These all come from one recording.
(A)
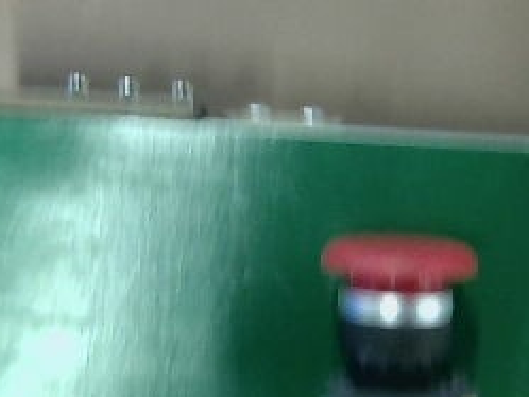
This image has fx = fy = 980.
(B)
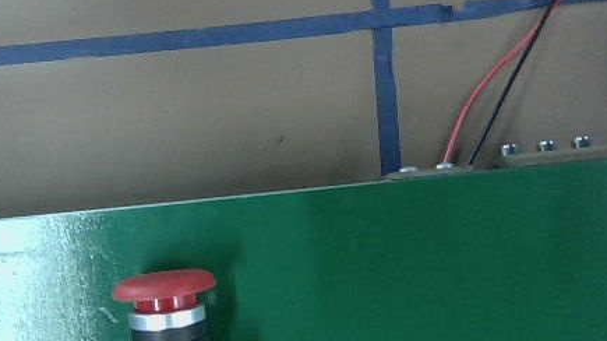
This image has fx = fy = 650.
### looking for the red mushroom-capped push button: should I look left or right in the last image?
left

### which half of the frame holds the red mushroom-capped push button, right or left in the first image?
right

